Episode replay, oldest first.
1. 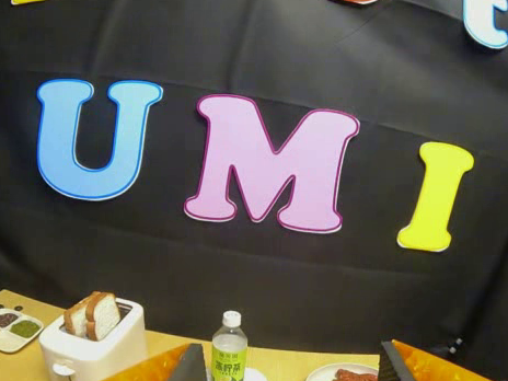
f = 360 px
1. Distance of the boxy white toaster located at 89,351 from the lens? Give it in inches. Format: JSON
{"answer_in": 17.7}
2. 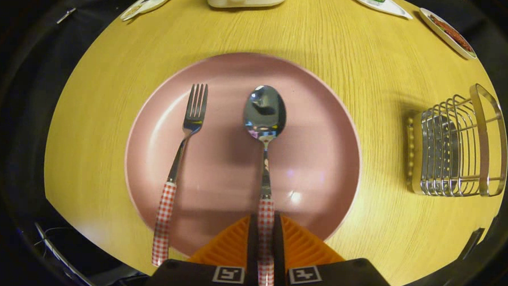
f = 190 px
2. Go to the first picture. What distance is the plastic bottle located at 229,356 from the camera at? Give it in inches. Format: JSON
{"answer_in": 21.5}
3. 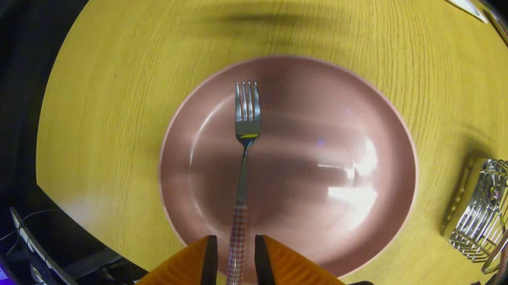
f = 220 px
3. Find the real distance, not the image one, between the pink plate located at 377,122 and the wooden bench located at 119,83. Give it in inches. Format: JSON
{"answer_in": 11.3}
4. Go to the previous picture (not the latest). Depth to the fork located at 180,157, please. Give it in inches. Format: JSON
{"answer_in": 6.5}
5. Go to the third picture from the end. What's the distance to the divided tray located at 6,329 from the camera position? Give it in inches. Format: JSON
{"answer_in": 25.2}
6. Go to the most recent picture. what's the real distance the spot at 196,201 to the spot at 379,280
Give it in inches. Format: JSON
{"answer_in": 8.6}
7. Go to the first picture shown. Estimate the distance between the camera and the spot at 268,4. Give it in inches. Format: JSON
{"answer_in": 29.9}
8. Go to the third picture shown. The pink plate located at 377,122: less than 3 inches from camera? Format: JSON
{"answer": false}
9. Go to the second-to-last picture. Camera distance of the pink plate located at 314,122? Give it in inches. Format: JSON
{"answer_in": 6.4}
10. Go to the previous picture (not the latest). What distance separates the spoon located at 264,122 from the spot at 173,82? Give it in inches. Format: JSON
{"answer_in": 4.2}
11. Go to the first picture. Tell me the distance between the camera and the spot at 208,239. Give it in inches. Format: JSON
{"answer_in": 32.5}
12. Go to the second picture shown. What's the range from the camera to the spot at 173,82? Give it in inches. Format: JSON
{"answer_in": 6.7}
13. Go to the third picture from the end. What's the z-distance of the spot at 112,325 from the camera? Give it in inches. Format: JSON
{"answer_in": 22.1}
